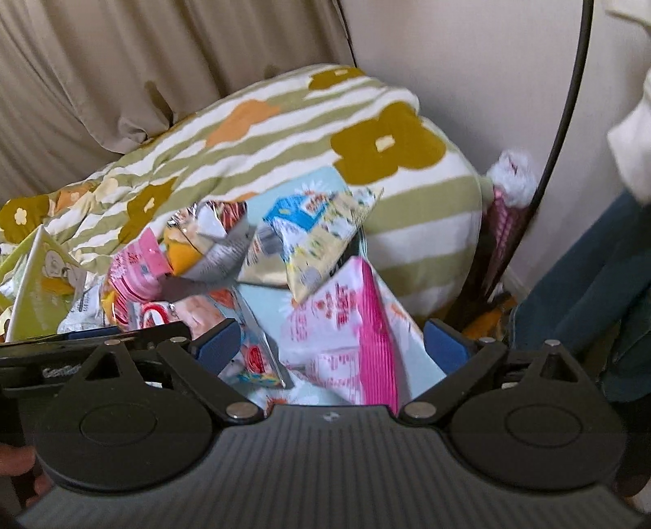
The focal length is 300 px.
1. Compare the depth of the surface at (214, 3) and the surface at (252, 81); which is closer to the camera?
In the depth comparison of the surface at (214, 3) and the surface at (252, 81), the closer one is the surface at (214, 3).
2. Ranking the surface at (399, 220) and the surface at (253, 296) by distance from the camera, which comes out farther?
Between the surface at (399, 220) and the surface at (253, 296), the object deeper in the scene is the surface at (399, 220).
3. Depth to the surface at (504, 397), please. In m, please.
The surface at (504, 397) lies at roughly 0.054 metres from the camera.
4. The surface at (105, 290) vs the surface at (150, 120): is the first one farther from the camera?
No
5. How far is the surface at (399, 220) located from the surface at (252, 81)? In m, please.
From the surface at (399, 220) to the surface at (252, 81) it is 1.111 metres.
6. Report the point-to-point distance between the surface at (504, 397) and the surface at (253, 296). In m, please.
The surface at (504, 397) and the surface at (253, 296) are 0.261 metres apart.
